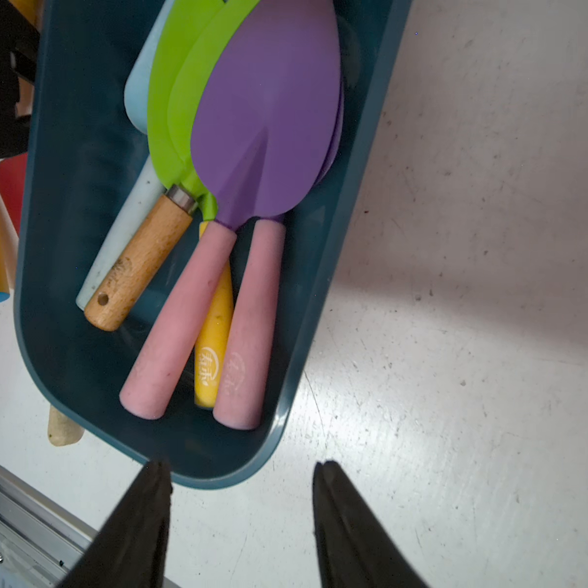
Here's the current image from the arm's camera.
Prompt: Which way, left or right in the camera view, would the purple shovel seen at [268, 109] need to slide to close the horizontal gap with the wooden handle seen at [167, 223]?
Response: Left.

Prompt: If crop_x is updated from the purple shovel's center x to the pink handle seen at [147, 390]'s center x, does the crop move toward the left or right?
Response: Left.

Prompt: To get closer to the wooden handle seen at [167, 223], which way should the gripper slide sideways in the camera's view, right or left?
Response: Left.

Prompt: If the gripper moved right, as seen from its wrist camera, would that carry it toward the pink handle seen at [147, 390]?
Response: No.

